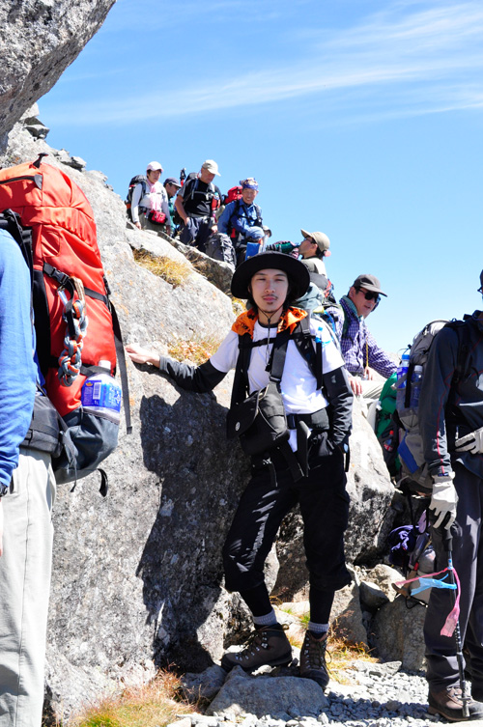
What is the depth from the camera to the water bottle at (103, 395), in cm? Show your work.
Opposite edges: (101, 367), (101, 417)
True size across the line of sight ~ 29.0 cm
Apparent size = 417 - 367 = 50 px
Focal length ~ 740 px
Depth = focal length * true size / apparent size = 740 * 29.0 / 50 = 429.2 cm
